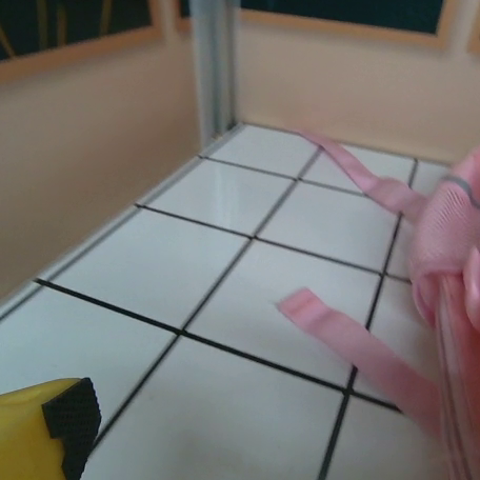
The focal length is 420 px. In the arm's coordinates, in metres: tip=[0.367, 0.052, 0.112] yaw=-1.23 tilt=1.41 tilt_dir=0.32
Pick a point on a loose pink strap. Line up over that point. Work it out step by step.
Loose pink strap: pixel (353, 346)
Where the gripper would land: below the picture
Error right in the picture ≈ 0.041 m
Error up in the picture ≈ 0.106 m
Picture right, in the arm's axes = (cos(yaw), sin(yaw)) = (cos(-1.23), sin(-1.23)) = (0.334, -0.942)
Picture up, in the arm's axes = (-sin(yaw), cos(yaw)) = (0.942, 0.334)
Move = error right × picture right + error up × picture up = 0.041 × (0.334, -0.942) + 0.106 × (0.942, 0.334) = (0.114, -0.003) m
Target = tip + move = (0.367, 0.052) + (0.114, -0.003) = (0.481, 0.049) m
Distance to move = √(0.114² + (-0.003)²) = 0.114 m
Lined up already (within 0.02 m)? 0.114 ≥ 0.02, so no
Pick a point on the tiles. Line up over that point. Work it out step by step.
Tiles: pixel (168, 267)
Where the gripper would land: below the picture
Error right in the picture ≈ -0.080 m
Error up in the picture ≈ 0.172 m
Picture right, in the arm's axes = (cos(yaw), sin(yaw)) = (cos(-1.23), sin(-1.23)) = (0.334, -0.942)
Picture up, in the arm's axes = (-sin(yaw), cos(yaw)) = (0.942, 0.334)
Move = error right × picture right + error up × picture up = -0.080 × (0.334, -0.942) + 0.172 × (0.942, 0.334) = (0.135, 0.133) m
Target = tip + move = (0.367, 0.052) + (0.135, 0.133) = (0.502, 0.185) m
Distance to move = √(0.135² + 0.133²) = 0.190 m
Lined up already (within 0.02 m)? 0.190 ≥ 0.02, so no
